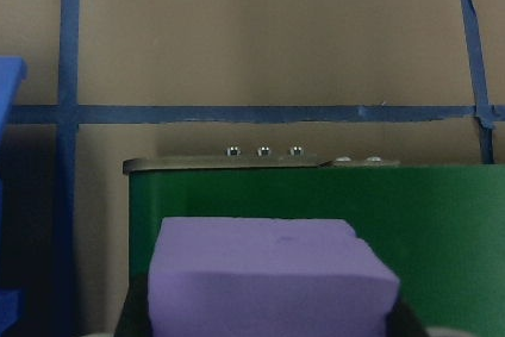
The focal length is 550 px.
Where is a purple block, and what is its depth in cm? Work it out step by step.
Position in the image: (268, 304)
Edges: (149, 303), (393, 303)
Size in the image = 393 - 149 = 244 px
Actual size ≈ 5.8 cm
Distance from the camera = focal length × actual size / size in the image = 550 × 5.8 / 244 = 13.1 cm
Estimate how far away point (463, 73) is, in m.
0.336
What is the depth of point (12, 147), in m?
0.284
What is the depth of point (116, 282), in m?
0.275
